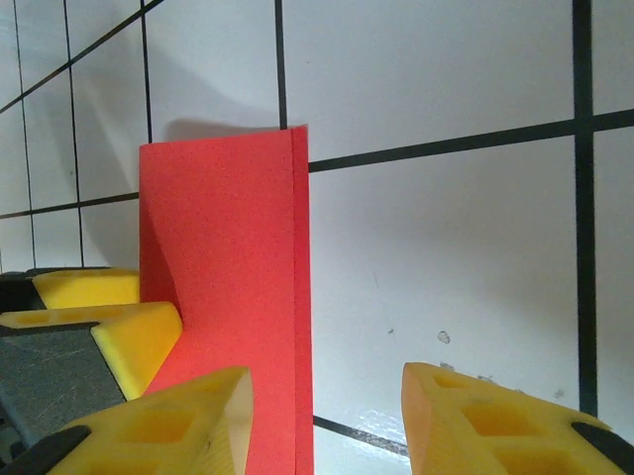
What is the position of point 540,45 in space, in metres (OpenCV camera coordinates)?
(0.059, -0.052, 0.101)

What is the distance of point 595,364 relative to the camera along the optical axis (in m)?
0.098

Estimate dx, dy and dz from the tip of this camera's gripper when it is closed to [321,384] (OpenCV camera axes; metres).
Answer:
(0.000, 0.021, 0.060)

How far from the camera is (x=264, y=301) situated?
164mm

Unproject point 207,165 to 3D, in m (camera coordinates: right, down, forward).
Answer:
(-0.049, -0.034, 0.177)

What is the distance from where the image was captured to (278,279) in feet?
0.526

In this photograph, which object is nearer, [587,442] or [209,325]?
[587,442]

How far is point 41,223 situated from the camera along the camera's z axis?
1.070 ft

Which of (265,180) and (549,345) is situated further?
(265,180)

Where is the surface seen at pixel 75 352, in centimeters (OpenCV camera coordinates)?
(-8.4, 3.9, 13.5)

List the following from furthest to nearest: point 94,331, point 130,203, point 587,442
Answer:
point 130,203, point 94,331, point 587,442

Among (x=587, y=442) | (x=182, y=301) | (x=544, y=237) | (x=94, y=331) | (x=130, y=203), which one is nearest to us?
(x=587, y=442)

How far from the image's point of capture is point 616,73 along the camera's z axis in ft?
0.303

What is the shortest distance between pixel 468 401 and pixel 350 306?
0.241 ft

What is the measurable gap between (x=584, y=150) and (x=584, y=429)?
68 mm

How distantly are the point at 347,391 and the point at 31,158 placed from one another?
34.1 cm

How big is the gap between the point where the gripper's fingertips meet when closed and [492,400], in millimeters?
38

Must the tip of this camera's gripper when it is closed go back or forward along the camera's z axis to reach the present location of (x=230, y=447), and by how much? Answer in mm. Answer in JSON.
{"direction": "back", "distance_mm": 18}

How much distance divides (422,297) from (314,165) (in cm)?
6.3

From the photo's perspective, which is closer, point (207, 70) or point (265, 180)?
point (265, 180)

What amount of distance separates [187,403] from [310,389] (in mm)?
92

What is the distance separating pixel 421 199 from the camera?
0.406 feet

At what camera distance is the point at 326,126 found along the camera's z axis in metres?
0.144

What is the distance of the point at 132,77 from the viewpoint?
8.83 inches

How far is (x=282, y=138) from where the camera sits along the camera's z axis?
15.6cm

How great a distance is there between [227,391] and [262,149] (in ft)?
0.359

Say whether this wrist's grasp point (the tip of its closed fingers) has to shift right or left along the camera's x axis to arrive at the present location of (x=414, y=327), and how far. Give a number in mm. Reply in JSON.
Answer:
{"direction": "right", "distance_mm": 30}
